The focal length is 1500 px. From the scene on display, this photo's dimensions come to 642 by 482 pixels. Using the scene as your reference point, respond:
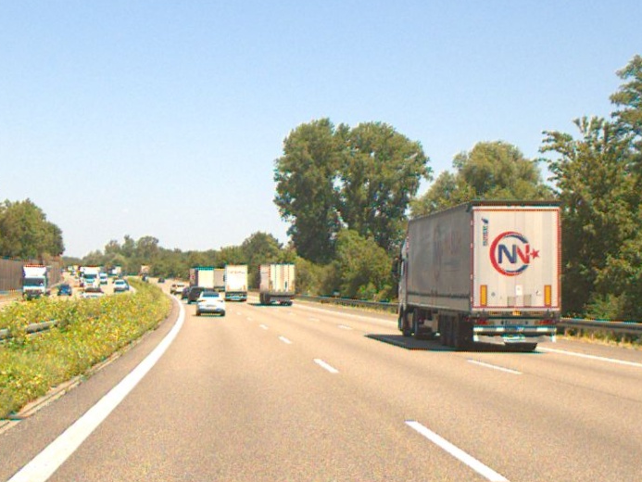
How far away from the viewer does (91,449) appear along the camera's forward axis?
49.1 feet

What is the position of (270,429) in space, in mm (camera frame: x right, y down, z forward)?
(-587, 2095, 17393)

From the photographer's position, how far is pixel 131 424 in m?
17.8

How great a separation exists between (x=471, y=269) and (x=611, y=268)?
22.9m

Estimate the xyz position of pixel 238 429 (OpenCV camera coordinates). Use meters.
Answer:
(-0.96, 2.09, 17.32)

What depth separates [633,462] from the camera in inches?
561

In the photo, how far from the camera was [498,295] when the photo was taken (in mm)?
40812

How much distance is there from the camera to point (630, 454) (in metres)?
14.9

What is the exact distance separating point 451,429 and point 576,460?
10.9ft

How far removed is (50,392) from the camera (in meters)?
23.0

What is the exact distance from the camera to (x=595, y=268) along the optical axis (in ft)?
211

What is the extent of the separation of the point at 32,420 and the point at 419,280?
3492 cm

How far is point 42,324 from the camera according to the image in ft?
109

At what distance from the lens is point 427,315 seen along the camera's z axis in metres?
51.6

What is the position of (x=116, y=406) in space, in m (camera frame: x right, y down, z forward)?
(-2.80, 2.16, 20.30)

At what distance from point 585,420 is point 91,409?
6.56 m
